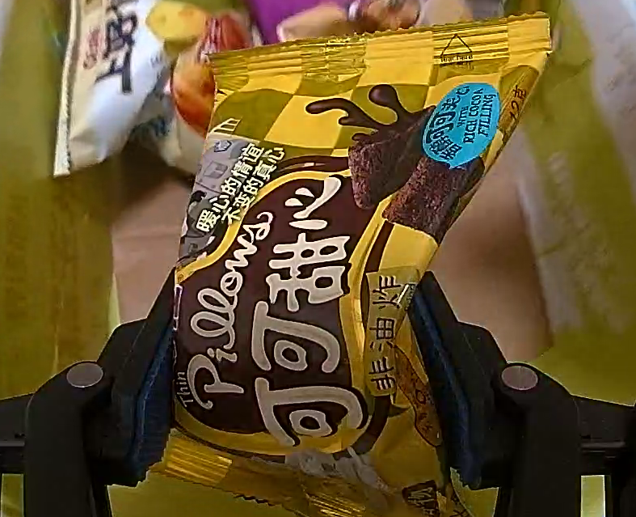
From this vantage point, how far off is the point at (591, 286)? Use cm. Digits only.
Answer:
23.1
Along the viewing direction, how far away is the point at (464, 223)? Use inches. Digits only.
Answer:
10.6
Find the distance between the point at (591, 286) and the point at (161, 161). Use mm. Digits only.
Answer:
243
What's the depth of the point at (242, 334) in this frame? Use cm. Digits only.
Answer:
9.4
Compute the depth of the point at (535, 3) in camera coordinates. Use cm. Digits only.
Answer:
23.2
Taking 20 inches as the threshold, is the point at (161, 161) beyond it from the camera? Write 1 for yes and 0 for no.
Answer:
0
